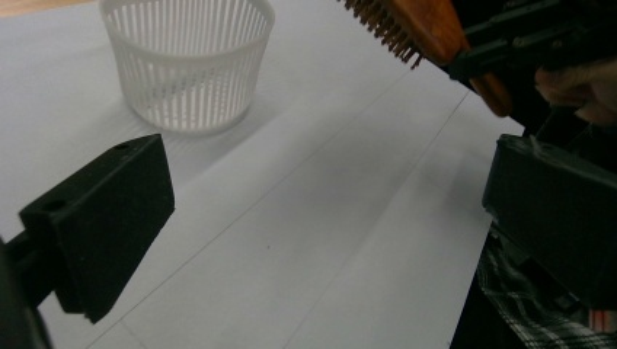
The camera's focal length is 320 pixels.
Point (540, 61) is how far from the basket @ (186, 66)? Answer in a sentence.

Taking depth into account, the basket @ (186, 66) and point (540, 61) are 0.259 metres apart.

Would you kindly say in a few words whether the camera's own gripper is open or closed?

Open, jaws wide apart

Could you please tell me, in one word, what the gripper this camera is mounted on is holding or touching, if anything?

Nothing

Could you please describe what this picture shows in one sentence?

A white slatted plastic basket stands on a pale surface at the upper left, while a wooden brush is held up at the upper right, with dark gripper jaws on both sides of the view.

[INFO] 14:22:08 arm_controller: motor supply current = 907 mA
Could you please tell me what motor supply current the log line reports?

907 mA

So how far away from us is point (540, 61) in this picture? Answer in a sentence.

The scene depth at point (540, 61) is 0.230 metres.

